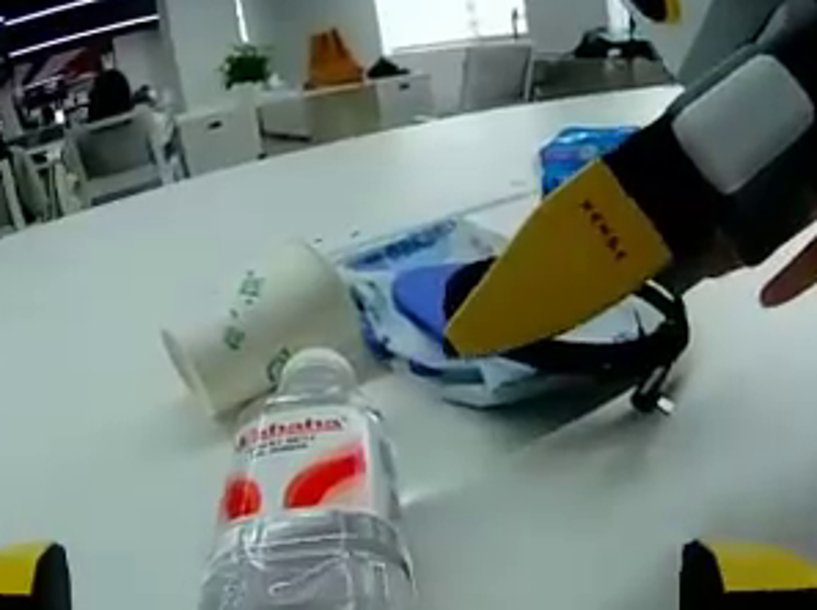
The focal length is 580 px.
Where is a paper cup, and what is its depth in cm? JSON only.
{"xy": [284, 303], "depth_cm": 28.0}
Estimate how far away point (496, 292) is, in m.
0.130
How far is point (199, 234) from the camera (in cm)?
62.7
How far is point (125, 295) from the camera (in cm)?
47.6
